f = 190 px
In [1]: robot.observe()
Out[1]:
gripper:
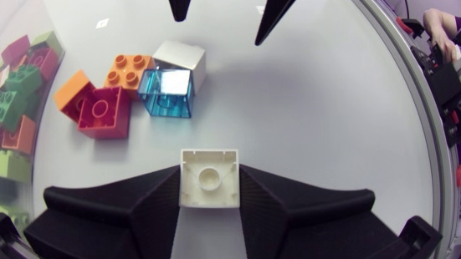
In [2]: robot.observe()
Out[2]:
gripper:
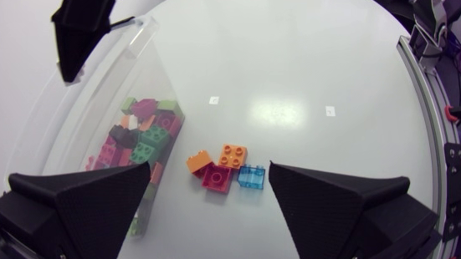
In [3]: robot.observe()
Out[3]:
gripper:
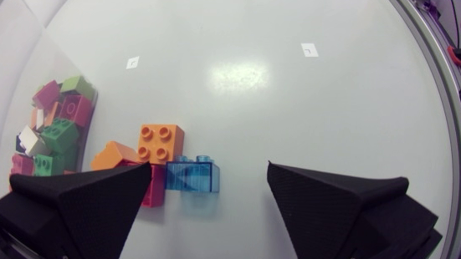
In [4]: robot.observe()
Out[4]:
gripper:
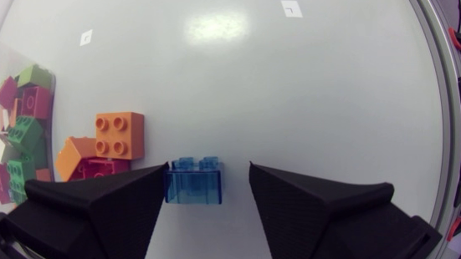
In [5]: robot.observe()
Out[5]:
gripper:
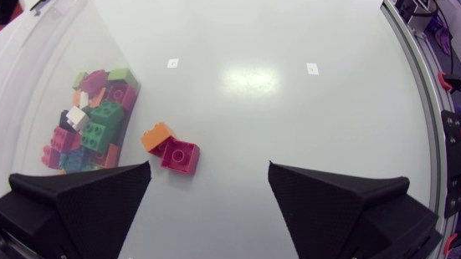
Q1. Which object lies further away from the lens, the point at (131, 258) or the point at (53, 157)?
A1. The point at (131, 258), by depth.

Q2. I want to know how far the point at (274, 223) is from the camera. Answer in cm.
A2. Close to 17.7 centimeters.

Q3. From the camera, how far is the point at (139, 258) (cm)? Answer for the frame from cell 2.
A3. The camera is 21.2 centimeters from the point at (139, 258).

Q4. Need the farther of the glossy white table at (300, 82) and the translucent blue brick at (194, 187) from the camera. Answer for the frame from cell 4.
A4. That's the glossy white table.

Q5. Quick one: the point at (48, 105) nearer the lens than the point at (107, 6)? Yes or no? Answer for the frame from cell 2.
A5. no

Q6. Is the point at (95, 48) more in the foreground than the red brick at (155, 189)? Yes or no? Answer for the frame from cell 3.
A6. no

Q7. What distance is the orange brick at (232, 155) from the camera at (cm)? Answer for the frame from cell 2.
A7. Approximately 24.9 centimeters.

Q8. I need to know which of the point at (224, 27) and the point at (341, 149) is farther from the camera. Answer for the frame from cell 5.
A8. The point at (224, 27), I'd say.

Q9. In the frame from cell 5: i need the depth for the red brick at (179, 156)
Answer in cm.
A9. The depth is 19.4 centimeters.

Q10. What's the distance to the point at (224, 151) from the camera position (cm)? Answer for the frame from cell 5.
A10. Depth: 20.6 centimeters.

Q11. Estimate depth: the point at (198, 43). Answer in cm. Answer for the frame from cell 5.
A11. Roughly 26.1 centimeters from the viewpoint.

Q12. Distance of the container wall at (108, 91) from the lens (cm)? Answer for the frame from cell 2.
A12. Close to 13.2 centimeters.

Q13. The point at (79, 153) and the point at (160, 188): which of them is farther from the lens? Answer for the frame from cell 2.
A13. The point at (160, 188) lies farther out.

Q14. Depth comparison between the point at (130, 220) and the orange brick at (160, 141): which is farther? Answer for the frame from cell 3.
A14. The orange brick at (160, 141) is further away.

